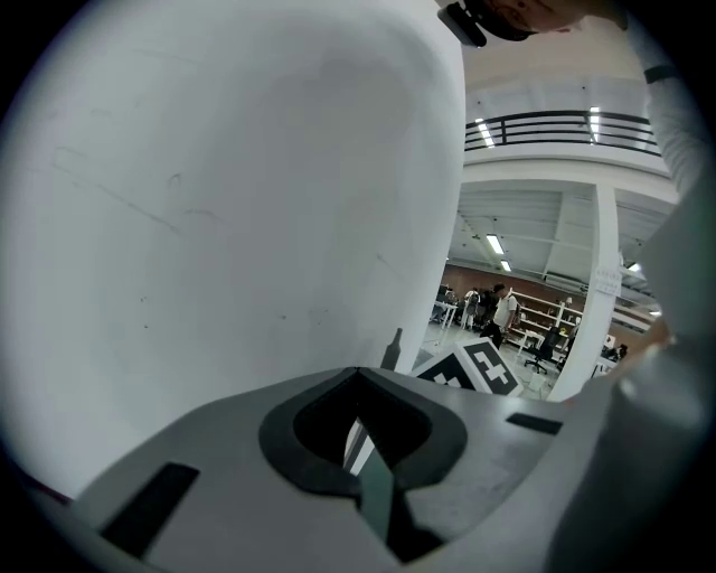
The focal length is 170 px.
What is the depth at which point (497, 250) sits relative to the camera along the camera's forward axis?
3220 millimetres

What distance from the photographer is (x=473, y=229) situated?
3.614 metres

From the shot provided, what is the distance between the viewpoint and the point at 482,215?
277.7 cm

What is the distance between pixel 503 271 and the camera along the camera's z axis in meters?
4.612

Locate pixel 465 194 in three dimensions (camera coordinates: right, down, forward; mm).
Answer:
(1843, -1548, 2352)

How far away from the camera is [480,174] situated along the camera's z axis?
5.273 ft

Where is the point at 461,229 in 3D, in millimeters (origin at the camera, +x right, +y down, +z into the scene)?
(2408, -1285, 3414)

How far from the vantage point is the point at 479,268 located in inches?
203.24

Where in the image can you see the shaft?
[360, 442]

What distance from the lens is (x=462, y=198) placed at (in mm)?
2526

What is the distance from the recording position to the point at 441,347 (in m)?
3.101
